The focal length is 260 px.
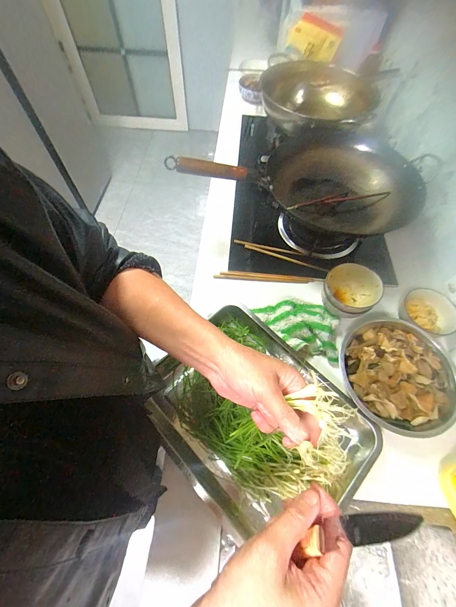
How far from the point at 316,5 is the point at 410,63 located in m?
0.500

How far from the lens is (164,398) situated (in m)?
0.527

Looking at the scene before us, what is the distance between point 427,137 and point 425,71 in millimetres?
209

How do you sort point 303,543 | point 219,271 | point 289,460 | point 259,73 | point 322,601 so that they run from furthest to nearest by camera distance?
point 259,73 > point 219,271 > point 289,460 > point 303,543 > point 322,601

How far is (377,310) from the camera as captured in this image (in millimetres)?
644

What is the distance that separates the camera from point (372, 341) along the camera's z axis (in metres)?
0.541

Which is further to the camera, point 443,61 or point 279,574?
point 443,61

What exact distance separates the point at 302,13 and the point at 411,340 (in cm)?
134.4

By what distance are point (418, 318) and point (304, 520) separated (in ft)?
1.738

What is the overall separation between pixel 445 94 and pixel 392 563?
109.3 centimetres

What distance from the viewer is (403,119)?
82.6 cm

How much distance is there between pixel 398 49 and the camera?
2.869 ft

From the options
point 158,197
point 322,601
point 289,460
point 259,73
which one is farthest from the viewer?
point 158,197

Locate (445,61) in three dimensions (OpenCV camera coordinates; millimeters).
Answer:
(561, -626, 683)

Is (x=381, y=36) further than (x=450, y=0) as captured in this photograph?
Yes

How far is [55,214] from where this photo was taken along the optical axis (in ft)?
0.836

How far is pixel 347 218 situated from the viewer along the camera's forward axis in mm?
700

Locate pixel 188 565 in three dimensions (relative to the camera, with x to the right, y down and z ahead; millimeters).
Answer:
(-59, 392, 396)

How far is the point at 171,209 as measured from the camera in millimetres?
1983

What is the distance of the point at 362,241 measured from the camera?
705mm

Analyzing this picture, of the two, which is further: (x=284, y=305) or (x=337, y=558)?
(x=284, y=305)

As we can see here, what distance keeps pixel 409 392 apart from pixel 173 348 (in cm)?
45.8

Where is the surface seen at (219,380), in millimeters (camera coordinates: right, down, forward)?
(-10, 84, 287)
